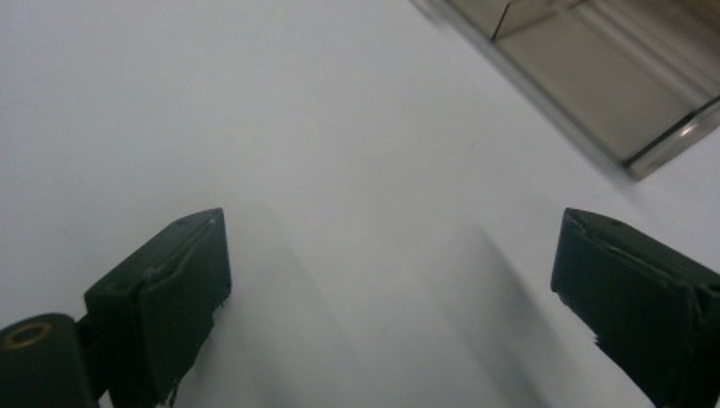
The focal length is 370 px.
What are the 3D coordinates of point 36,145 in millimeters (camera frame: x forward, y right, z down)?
(122, -108, -19)

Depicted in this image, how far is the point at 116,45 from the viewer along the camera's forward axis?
14.3 cm

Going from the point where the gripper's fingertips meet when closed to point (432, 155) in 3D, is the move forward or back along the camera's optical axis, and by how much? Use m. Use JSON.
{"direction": "forward", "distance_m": 0.022}

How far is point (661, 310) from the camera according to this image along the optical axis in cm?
6.1

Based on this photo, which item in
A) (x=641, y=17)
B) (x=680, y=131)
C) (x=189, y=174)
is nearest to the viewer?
(x=189, y=174)

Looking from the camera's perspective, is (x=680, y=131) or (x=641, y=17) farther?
(x=641, y=17)

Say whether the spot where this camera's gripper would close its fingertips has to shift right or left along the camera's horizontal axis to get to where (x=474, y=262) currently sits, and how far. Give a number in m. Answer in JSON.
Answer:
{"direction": "right", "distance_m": 0.028}

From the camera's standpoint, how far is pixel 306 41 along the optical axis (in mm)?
153

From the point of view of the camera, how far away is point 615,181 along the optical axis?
136mm

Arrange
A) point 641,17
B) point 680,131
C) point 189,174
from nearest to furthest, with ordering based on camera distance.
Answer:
point 189,174
point 680,131
point 641,17

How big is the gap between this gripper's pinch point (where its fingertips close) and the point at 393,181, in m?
0.022

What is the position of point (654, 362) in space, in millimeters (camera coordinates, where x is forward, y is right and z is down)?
(63, 51, 27)

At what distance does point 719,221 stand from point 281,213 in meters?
0.155

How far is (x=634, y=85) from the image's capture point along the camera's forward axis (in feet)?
0.515

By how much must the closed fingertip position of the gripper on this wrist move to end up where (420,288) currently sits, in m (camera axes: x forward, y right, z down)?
(0.002, 0.010, 0.019)

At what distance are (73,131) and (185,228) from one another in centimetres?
8.4

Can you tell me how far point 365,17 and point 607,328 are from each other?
14.7 cm

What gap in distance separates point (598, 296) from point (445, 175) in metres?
0.066

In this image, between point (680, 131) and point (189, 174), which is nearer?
point (189, 174)

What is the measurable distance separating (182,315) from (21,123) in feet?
0.363

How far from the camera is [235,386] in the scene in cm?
9.9

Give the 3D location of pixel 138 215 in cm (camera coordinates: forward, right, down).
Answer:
(11.6, -7.0, 0.4)

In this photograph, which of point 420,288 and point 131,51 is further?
point 131,51

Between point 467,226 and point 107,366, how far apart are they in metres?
0.102

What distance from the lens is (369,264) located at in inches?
4.56

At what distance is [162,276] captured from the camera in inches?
2.47

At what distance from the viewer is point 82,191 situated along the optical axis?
0.117 m
